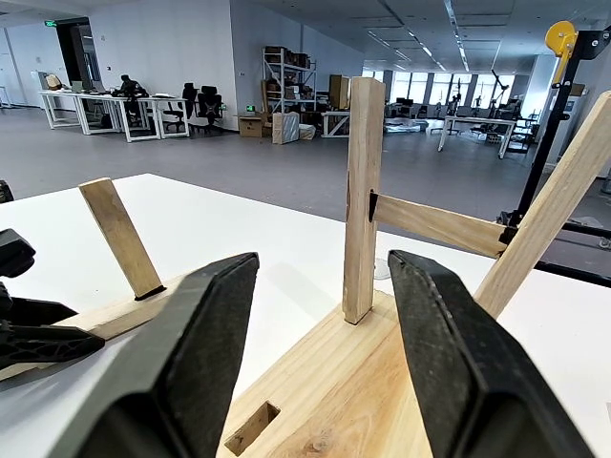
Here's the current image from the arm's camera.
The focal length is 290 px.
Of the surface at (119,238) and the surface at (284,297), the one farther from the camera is the surface at (284,297).
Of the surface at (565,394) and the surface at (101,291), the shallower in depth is the surface at (565,394).
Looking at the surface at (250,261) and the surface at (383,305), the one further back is the surface at (383,305).
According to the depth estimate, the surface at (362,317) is 287 millimeters from the camera.
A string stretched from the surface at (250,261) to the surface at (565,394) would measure 317 millimeters.
